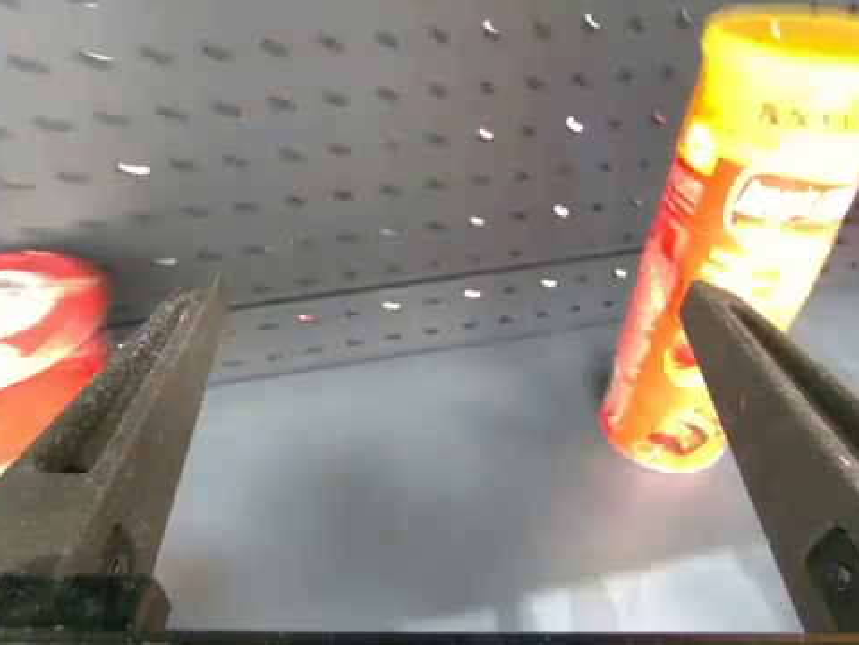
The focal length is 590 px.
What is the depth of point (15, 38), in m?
0.24
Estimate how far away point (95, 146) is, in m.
0.27
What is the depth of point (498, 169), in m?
0.31
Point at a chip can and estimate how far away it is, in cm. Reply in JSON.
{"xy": [748, 233], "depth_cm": 22.5}
